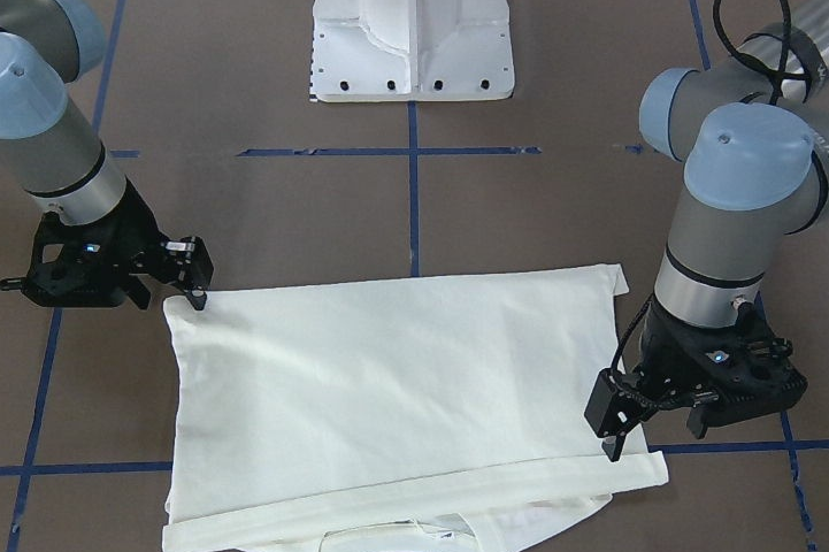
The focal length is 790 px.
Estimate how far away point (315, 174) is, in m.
0.975
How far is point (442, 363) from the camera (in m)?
0.869
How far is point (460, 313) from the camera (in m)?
0.886
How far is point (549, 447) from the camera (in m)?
0.826
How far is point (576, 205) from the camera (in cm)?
97.5
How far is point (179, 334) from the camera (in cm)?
85.5
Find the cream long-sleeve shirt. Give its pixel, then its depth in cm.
(320, 428), 82.9 cm
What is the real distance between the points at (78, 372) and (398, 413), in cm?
34.8
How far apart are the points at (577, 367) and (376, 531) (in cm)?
27.6
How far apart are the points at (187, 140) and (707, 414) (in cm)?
73.7
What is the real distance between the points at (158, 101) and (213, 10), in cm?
16.8
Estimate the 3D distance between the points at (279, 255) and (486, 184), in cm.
26.6
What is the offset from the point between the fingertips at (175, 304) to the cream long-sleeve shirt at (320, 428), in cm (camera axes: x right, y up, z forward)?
16.7, -13.2, -4.2
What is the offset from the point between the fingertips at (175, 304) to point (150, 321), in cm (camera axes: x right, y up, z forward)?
-3.3, -1.8, 1.2
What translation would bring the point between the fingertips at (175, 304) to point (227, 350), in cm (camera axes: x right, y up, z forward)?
6.3, -5.1, -1.9
